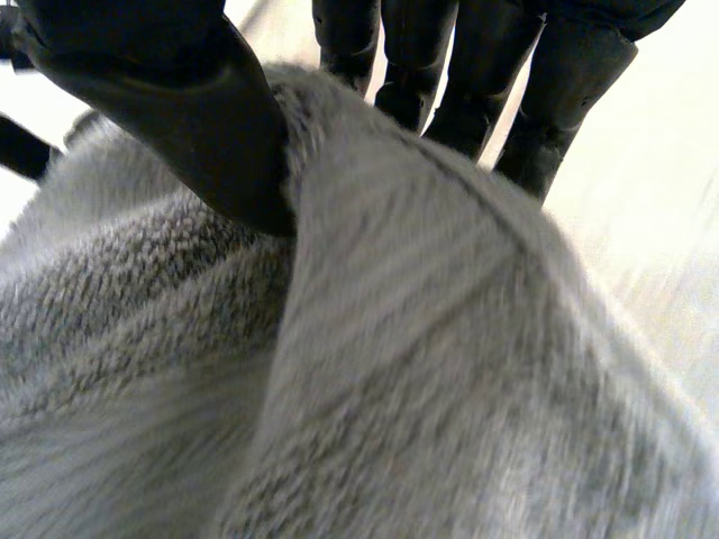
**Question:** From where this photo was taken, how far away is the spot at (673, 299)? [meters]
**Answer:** Depth: 0.52m.

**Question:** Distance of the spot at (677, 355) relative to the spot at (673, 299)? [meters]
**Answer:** ~0.07m

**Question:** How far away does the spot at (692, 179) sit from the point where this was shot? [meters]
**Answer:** Depth: 0.54m.

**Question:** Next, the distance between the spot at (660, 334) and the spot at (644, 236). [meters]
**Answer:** Best guess: 0.12m.

